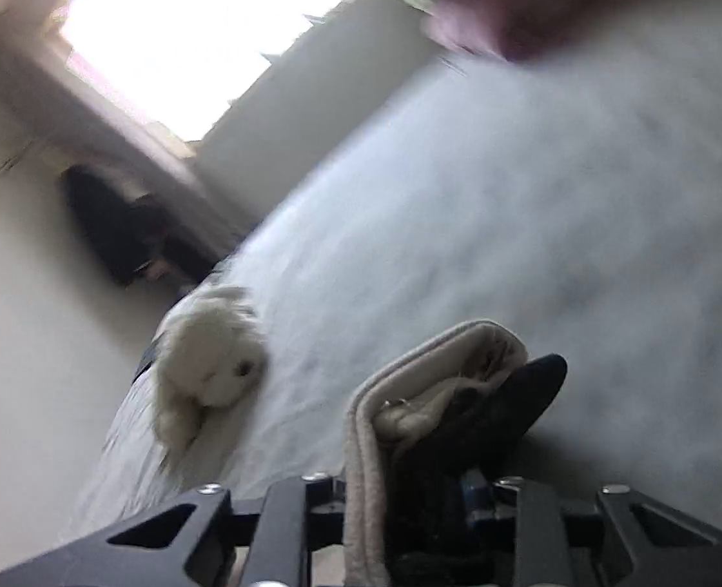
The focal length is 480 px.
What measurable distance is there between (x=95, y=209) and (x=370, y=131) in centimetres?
180.4

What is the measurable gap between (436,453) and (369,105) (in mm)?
2394

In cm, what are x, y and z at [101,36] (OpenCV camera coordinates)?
(-157.0, -155.5, 225.3)

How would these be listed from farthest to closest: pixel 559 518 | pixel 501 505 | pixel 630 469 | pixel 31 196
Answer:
pixel 31 196, pixel 630 469, pixel 501 505, pixel 559 518

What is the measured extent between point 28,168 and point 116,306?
1.065 m

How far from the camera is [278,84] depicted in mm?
2286

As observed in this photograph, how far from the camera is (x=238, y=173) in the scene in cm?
254.4

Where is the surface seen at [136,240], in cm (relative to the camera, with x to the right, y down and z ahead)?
(-120.3, -30.1, 237.1)

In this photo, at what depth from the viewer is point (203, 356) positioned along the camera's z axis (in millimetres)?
555

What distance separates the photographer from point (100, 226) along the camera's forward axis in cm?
231.2

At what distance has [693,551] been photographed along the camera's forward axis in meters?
0.052

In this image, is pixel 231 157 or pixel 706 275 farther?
pixel 231 157

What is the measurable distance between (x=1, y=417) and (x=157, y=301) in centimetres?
121.1

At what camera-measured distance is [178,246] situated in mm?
2624

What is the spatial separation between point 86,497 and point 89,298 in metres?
1.501

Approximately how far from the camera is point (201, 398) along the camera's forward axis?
58.8 centimetres

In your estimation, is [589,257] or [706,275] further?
[589,257]

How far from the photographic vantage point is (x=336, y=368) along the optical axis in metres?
0.406

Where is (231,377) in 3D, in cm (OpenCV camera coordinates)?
(-15.8, 9.9, 55.9)

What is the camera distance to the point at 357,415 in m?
0.123

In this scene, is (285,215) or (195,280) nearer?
(285,215)

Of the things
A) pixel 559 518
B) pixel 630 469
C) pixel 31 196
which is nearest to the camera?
pixel 559 518

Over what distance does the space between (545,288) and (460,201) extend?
204mm
